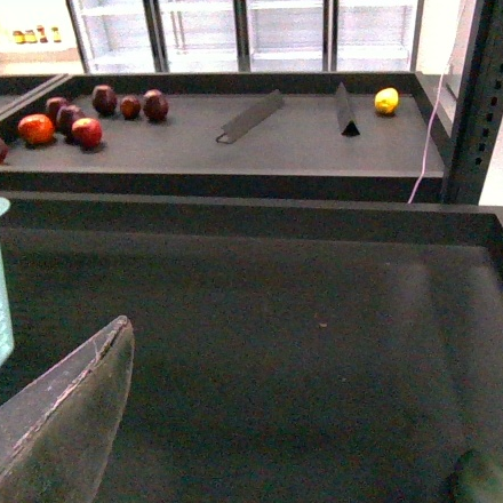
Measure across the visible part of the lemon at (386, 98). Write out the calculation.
True size ≈ 8.9 cm
Edges: (386, 87), (386, 116)
Apparent size = 116 - 87 = 29 px
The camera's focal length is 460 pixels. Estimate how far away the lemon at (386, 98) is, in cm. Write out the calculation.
Distance = focal length × true size / apparent size = 460 × 8.9 / 29 = 141.2 cm
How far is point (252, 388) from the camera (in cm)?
56.7
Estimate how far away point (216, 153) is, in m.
1.14
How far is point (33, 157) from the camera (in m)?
1.17
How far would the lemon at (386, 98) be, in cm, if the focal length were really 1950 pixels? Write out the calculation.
Distance = focal length × true size / apparent size = 1950 × 8.9 / 29 = 598.4 cm
